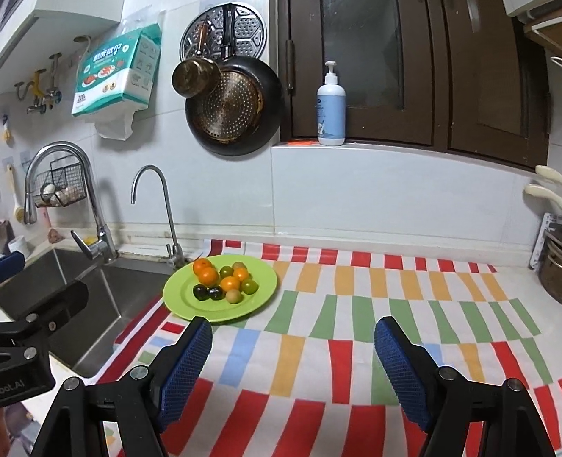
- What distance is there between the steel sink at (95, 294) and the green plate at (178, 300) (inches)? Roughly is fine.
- 14 inches
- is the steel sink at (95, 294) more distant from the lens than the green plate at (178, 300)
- yep
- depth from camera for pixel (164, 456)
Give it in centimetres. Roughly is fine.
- 4 centimetres
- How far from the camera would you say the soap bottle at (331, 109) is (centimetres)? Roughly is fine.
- 50 centimetres
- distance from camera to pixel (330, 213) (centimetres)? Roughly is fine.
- 58 centimetres
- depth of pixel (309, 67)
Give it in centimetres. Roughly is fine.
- 52 centimetres
